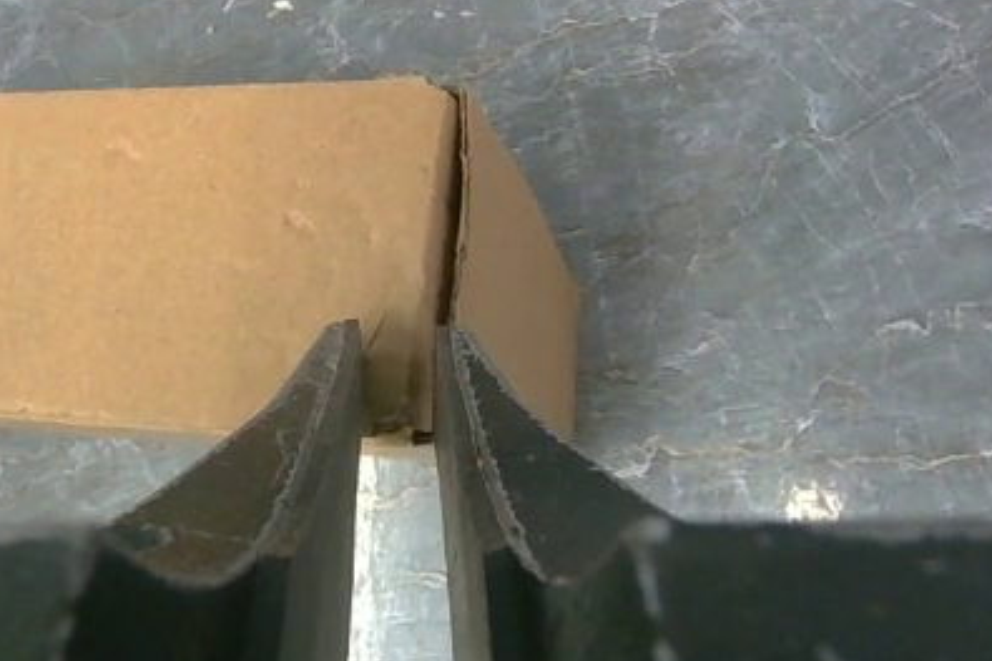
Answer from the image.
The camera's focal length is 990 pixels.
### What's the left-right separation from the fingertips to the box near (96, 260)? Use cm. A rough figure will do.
5 cm left

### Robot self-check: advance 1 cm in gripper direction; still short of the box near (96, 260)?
yes

